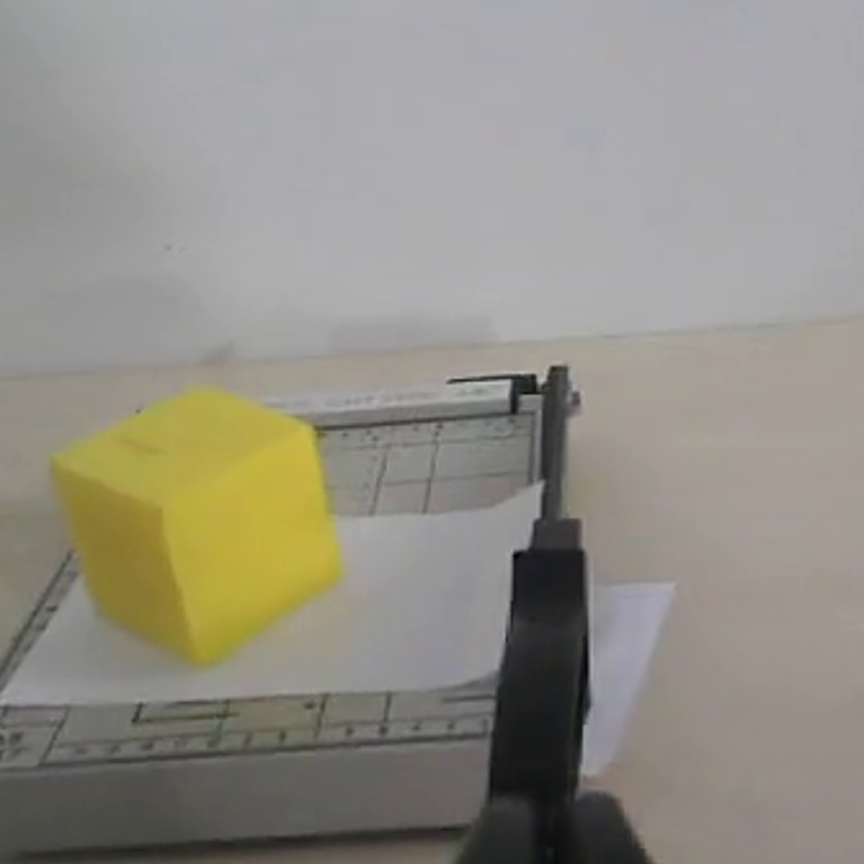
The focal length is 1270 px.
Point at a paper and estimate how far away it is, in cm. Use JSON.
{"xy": [416, 612], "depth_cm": 42.3}
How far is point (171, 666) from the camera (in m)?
0.408
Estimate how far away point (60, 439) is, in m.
0.641
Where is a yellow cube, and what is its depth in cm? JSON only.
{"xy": [197, 517], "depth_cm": 38.8}
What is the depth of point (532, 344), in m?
0.687
